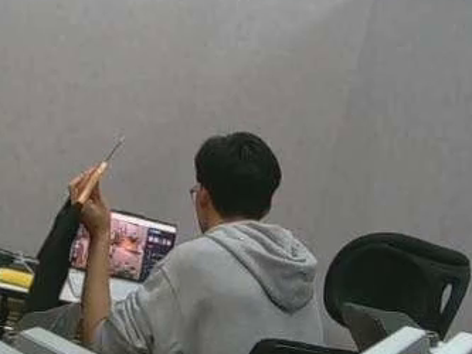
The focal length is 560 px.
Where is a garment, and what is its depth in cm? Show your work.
Position in the image: (231, 288)
Opposite edges: (118, 302), (313, 284)
Size in the image = √((313 - 118)² + (302 - 284)²) = 196 px
Actual size ≈ 39.0 cm
Distance from the camera = focal length · actual size / size in the image = 560 · 39.0 / 196 = 111.4 cm
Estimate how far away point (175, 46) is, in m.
2.112
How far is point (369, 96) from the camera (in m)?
2.109
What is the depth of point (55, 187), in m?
2.037
